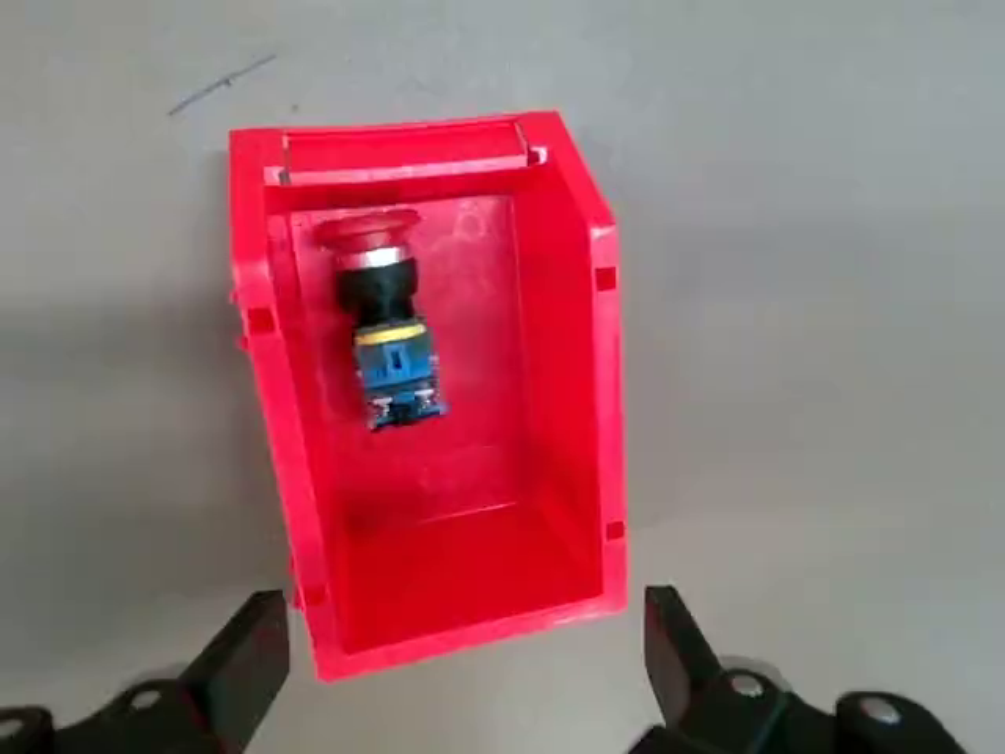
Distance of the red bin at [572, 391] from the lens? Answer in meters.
0.215

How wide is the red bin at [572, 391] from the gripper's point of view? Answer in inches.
4.3

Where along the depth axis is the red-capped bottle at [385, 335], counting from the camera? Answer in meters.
0.219

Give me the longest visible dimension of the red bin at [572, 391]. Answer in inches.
7.1

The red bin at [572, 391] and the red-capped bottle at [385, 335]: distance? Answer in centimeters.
7.0

